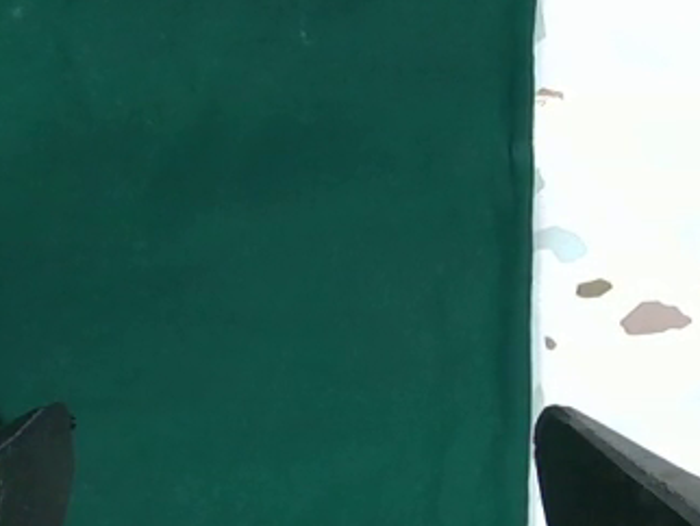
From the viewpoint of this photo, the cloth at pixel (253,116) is 0.232 m away.
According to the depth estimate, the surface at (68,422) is 0.145 m from the camera.
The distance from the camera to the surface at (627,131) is 0.242 m.
